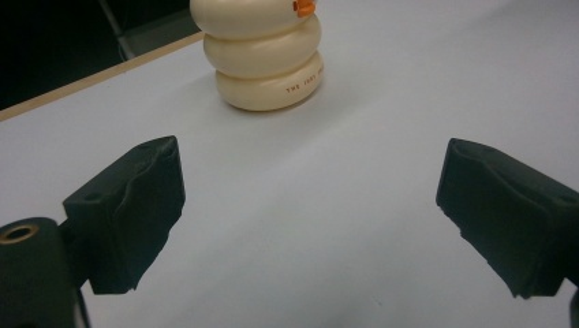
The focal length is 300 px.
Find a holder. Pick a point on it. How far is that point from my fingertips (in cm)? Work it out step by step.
Where the fingertips would meet: pixel (315, 169), depth ~ 11.2 cm
Holder: pixel (265, 60), depth ~ 22.9 cm
Forward = object depth - fingertip depth = 22.9 - 11.2 = 11.7 cm
Right of the fingertips ~ -2.8 cm
Down from the fingertips ~ -8.2 cm
Distance = sqrt(forward**2 + right**2 + down**2) = sqrt(11.7**2 + (-2.8)**2 + (-8.2)**2) = 14.6 cm
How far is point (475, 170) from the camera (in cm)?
7.9
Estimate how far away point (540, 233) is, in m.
0.063
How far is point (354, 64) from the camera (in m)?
0.308
